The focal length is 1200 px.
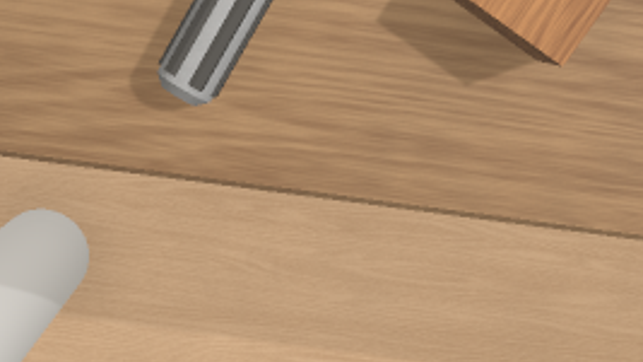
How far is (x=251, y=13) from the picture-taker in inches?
13.54

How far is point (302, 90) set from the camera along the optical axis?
0.36 meters

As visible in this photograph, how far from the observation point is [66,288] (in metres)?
1.04

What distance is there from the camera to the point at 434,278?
1.18 m

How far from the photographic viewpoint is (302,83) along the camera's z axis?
363 millimetres

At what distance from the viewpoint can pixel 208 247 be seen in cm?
116.6

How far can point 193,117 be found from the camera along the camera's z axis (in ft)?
1.19

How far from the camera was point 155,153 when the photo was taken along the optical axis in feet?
1.20

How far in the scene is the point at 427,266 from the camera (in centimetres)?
117.5
